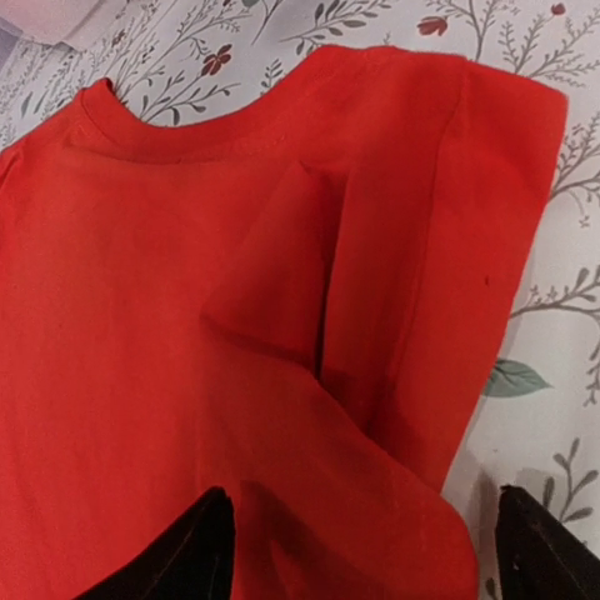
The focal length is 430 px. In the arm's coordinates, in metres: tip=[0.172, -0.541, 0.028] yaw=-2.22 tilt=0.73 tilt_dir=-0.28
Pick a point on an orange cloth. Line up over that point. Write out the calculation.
Orange cloth: at (255, 300)
Spot straight below the gripper: (365, 510)
Gap right in the image ≈ -0.028 m
Gap up in the image ≈ 0.053 m
Image right, in the arm's axes = (cos(yaw), sin(yaw)) = (cos(-2.22), sin(-2.22)) = (-0.605, -0.797)
Image up, in the arm's axes = (-sin(yaw), cos(yaw)) = (0.797, -0.605)
Move = gap right × image right + gap up × image up = -0.028 × (-0.605, -0.797) + 0.053 × (0.797, -0.605) = (0.059, -0.010) m
Target = tip + move = (0.172, -0.541) + (0.059, -0.010) = (0.231, -0.551) m
Distance to move = √(0.059² + (-0.010)²) = 0.060 m
Lined up already (within 0.02 m)? 0.060 ≥ 0.02, so no
